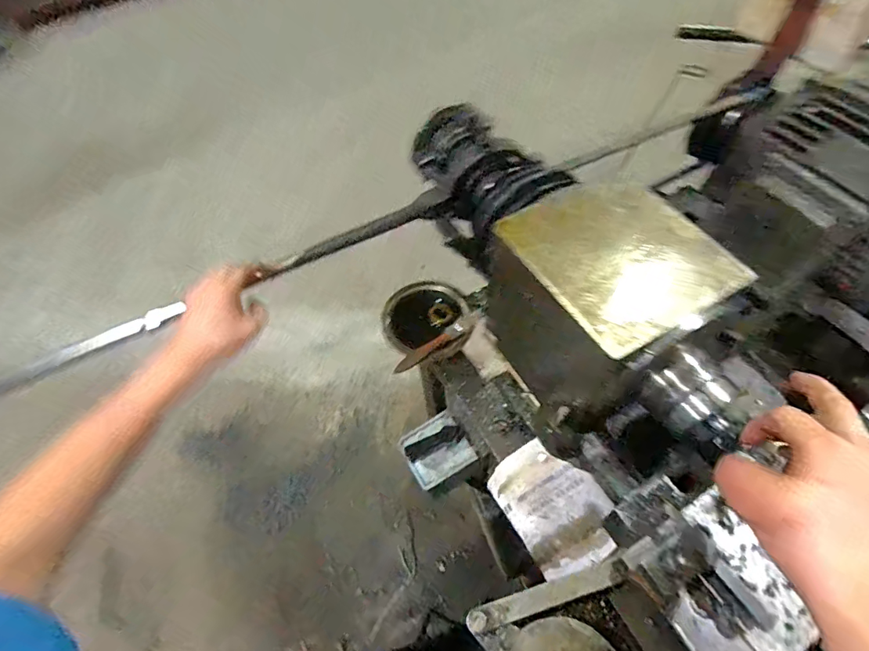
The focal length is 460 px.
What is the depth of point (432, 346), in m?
0.63
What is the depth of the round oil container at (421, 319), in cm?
68.5
